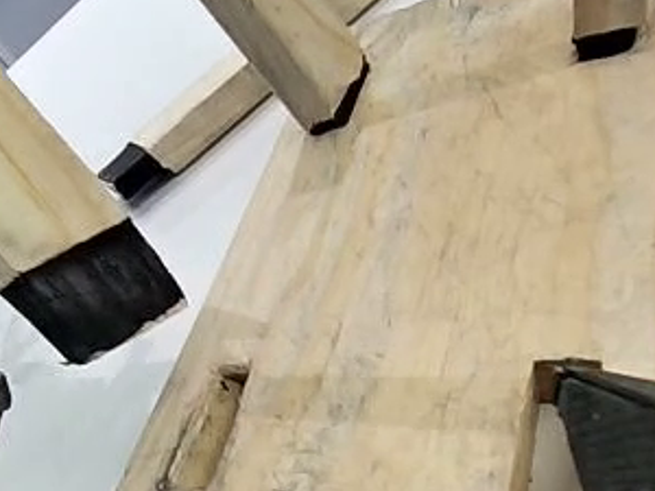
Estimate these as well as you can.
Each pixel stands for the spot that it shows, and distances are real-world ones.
Straight-line distance, point (516,337) to point (114,173): 24.4 centimetres.
In the real scene, point (551,180) and point (359,230) are separated by 5.6 centimetres, point to point.
Measured point to point, point (640,485) and point (597,188) are 10.7 centimetres apart.
